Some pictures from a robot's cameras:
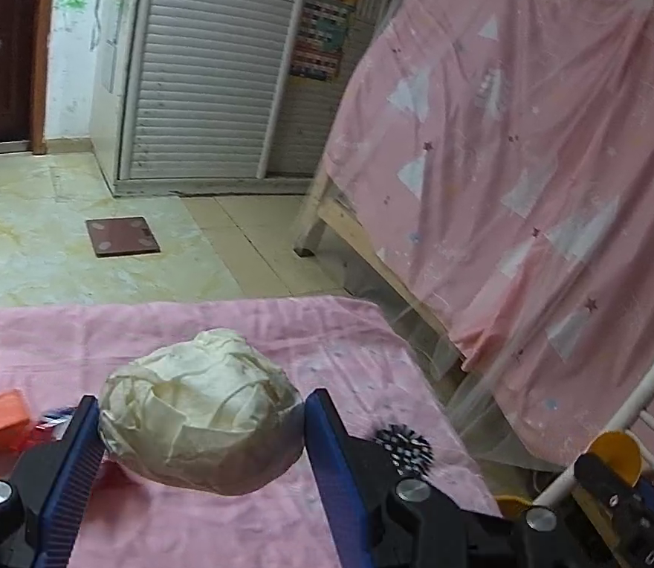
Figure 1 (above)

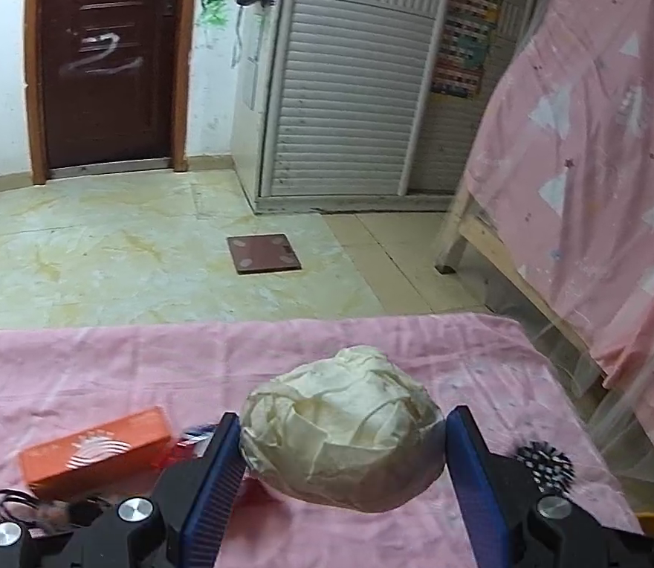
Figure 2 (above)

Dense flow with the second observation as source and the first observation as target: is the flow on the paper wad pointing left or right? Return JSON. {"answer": "left"}
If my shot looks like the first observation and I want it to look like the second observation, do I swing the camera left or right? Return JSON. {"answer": "left"}
